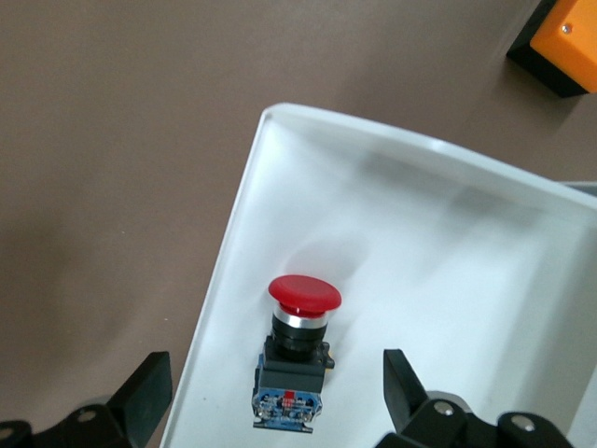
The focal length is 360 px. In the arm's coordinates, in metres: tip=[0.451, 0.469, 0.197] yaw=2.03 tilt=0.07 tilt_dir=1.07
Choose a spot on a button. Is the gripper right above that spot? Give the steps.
Button: at (294, 354)
Where the gripper would land: (277, 334)
Offset right in the image ≈ 0.008 m
Offset up in the image ≈ -0.011 m
Image right, in the arm's axes = (cos(yaw), sin(yaw)) = (cos(2.03), sin(2.03)) = (-0.443, 0.896)
Image up, in the arm's axes = (-sin(yaw), cos(yaw)) = (-0.896, -0.443)
Move = offset right × image right + offset up × image up = 0.008 × (-0.443, 0.896) + (-0.011) × (-0.896, -0.443) = (0.006, 0.012) m
Target = tip + move = (0.451, 0.469) + (0.006, 0.012) = (0.457, 0.481) m
Distance to move = √(0.006² + 0.012²) = 0.013 m
Lined up (within 0.02 m)? 0.013 < 0.02, so yes
